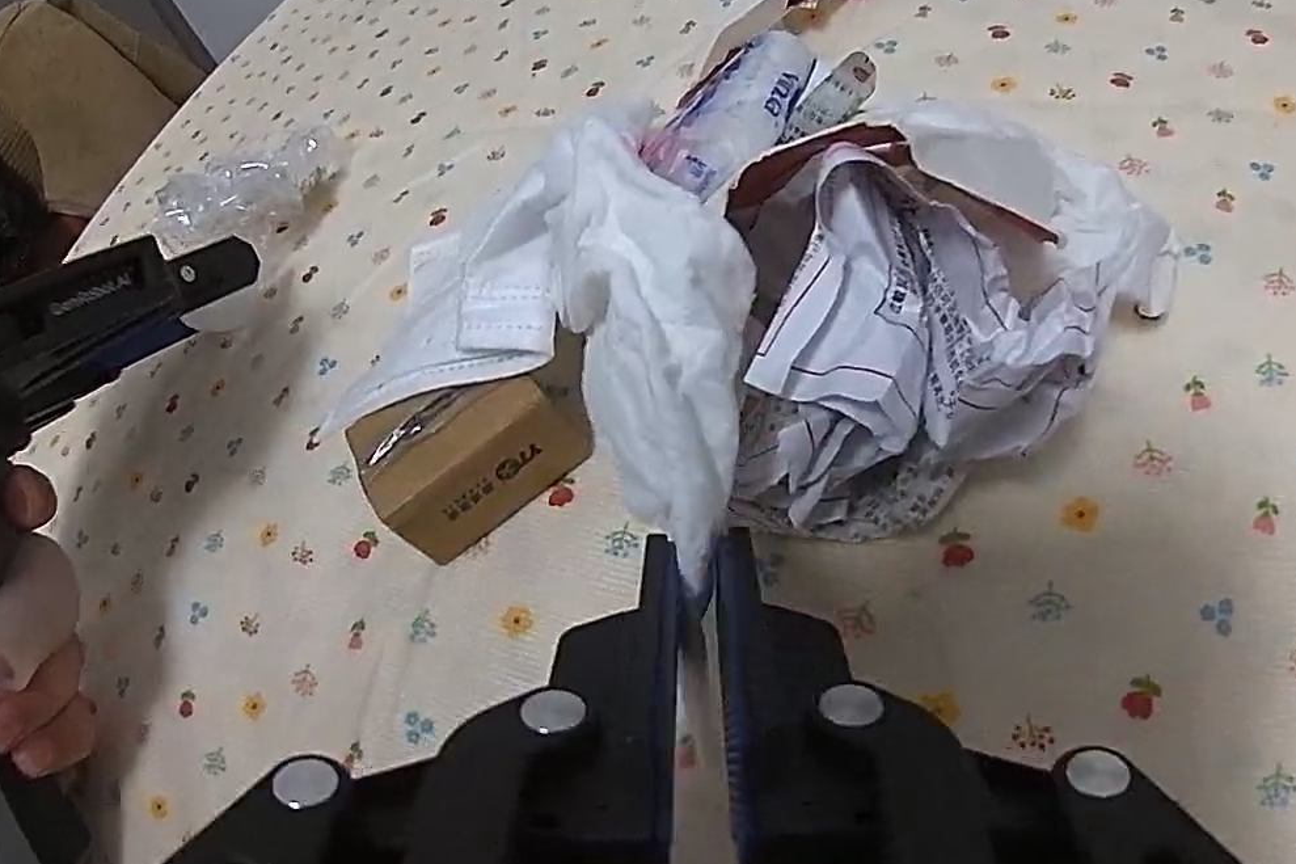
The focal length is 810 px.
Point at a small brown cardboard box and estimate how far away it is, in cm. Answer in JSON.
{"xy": [478, 450], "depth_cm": 16.5}
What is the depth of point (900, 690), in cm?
13.1
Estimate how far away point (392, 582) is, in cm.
17.9
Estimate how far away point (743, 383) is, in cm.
12.6
